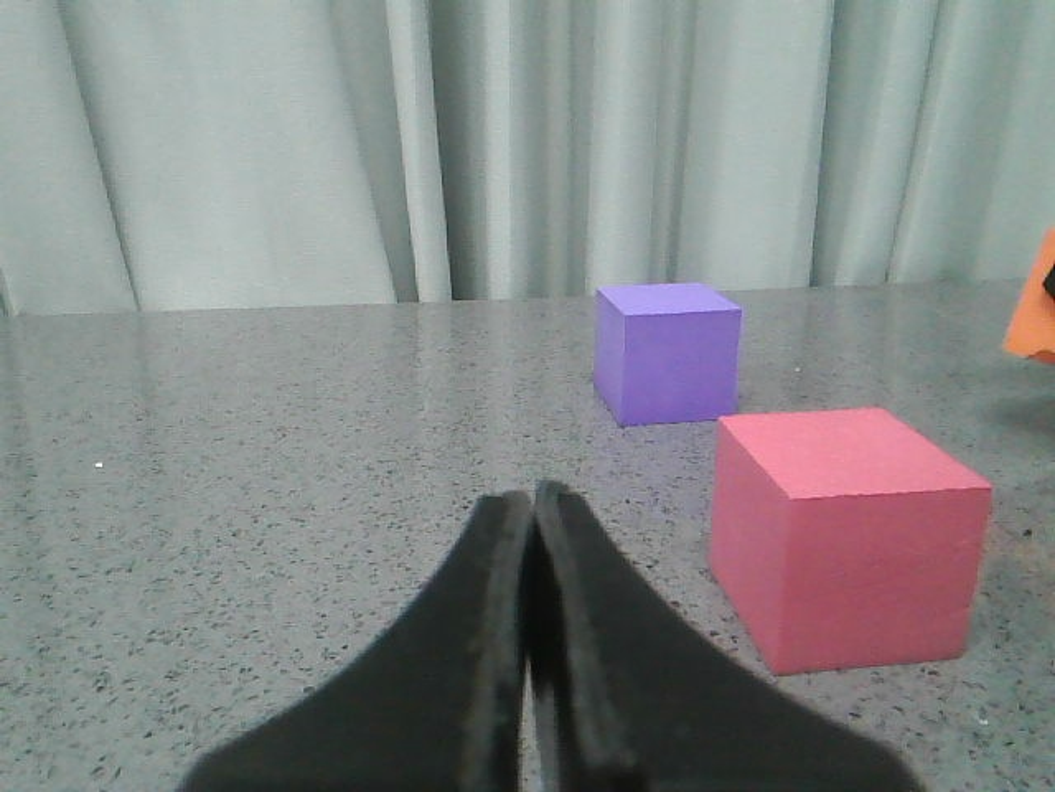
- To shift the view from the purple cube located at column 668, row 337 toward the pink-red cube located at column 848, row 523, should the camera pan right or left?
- Right.
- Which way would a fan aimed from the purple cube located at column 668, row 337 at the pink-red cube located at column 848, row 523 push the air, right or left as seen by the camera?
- Right.
